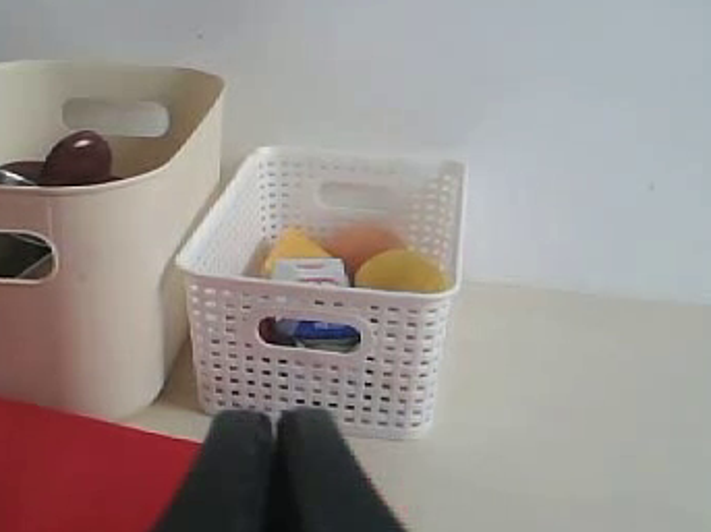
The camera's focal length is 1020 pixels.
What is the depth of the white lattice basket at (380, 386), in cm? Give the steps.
Physical size ≈ 13.3 cm
Opposite edges: (185, 279), (450, 302)
Apparent size = √((450 − 185)² + (302 − 279)²) = 266 px
Depth = focal length × physical size ÷ apparent size = 1020 × 13.3 ÷ 266 = 51.0 cm
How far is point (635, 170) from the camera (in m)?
0.657
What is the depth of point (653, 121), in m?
0.641
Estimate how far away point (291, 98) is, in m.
0.691
